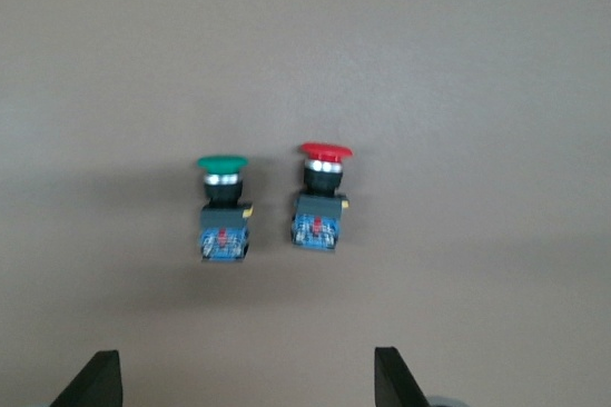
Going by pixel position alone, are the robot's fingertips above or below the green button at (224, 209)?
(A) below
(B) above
(A) below

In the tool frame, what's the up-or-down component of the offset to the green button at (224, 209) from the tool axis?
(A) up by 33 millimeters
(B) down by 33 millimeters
(A) up by 33 millimeters

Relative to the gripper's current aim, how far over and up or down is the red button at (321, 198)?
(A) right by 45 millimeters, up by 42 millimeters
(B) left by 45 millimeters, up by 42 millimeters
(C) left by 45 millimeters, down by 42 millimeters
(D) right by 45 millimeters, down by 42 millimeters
(A) right by 45 millimeters, up by 42 millimeters

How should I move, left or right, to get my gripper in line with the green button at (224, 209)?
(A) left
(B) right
(A) left

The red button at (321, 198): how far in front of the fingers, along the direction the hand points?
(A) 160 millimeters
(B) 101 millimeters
(A) 160 millimeters

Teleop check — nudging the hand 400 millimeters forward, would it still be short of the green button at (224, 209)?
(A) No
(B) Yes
(A) No

